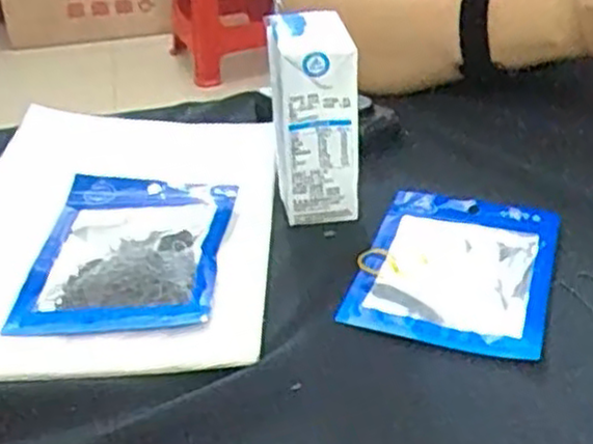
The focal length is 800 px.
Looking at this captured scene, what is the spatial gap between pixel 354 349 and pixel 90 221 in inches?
7.12

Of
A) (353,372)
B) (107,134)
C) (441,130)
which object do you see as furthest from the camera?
(107,134)

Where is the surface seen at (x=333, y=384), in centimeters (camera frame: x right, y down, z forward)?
(1.7, 7.2, 35.1)

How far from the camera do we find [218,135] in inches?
23.47

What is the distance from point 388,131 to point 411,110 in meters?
0.028

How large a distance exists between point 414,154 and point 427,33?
5.27 inches

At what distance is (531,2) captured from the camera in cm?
52.7

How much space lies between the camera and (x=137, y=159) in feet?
2.053

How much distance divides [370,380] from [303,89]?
15.6 centimetres

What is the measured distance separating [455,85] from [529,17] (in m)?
0.075

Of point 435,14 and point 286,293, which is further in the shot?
point 435,14

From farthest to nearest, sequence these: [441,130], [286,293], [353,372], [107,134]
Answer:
[107,134]
[441,130]
[286,293]
[353,372]

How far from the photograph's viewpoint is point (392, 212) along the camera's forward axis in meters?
0.462

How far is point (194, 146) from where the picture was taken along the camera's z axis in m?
0.610

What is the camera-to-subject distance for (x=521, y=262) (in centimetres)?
41.3

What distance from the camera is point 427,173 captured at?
1.757 feet

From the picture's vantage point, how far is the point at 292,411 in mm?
342

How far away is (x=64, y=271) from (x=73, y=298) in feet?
0.071

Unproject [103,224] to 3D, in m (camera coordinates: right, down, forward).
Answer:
(-0.108, 0.001, 0.462)

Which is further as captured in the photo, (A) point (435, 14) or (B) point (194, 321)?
(A) point (435, 14)

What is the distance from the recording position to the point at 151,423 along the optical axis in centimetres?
33.8

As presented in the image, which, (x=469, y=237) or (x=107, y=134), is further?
(x=107, y=134)

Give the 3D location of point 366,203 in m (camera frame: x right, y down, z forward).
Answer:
(0.042, -0.011, 0.480)
